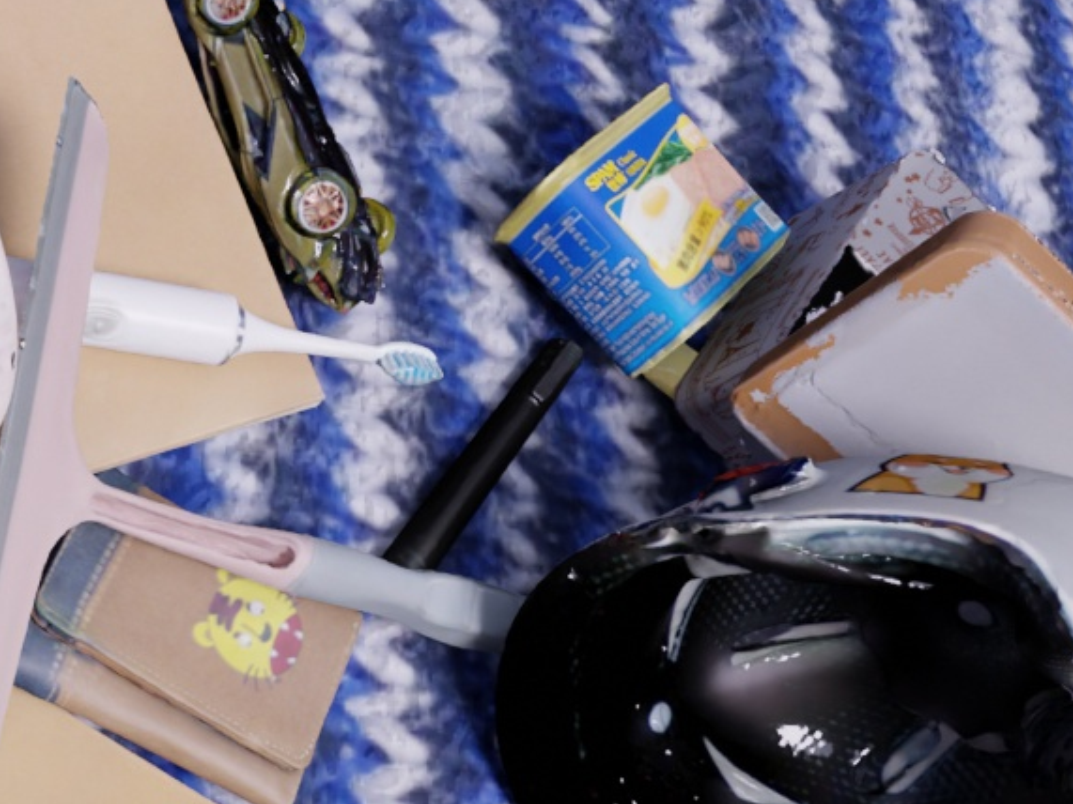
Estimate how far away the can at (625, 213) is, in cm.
70.2
